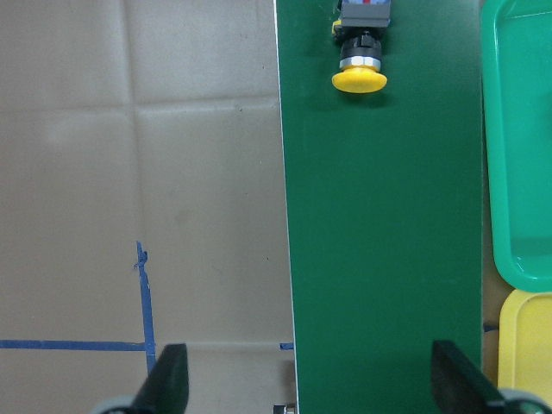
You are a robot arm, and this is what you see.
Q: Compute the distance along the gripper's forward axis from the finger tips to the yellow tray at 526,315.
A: about 20.7 centimetres
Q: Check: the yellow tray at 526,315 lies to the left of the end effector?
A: no
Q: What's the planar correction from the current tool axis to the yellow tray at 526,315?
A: right 22.0 centimetres and down 6.3 centimetres
